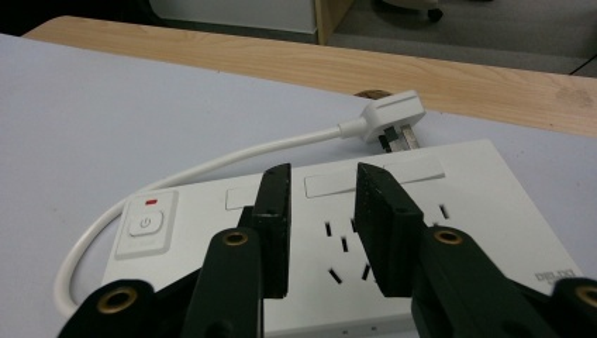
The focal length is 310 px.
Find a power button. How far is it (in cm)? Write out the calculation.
Pixel: (145, 223)
Opposite edges: (129, 227), (162, 220)
Apparent span = √((162 − 129)² + (227 − 220)²) = 34 px
True span ≈ 1.9 cm
Depth = focal length × true span / apparent span = 310 × 1.9 / 34 = 17.3 cm
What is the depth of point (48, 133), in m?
0.271
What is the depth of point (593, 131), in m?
0.220
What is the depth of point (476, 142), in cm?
17.1
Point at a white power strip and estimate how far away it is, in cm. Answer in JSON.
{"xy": [456, 179], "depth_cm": 15.8}
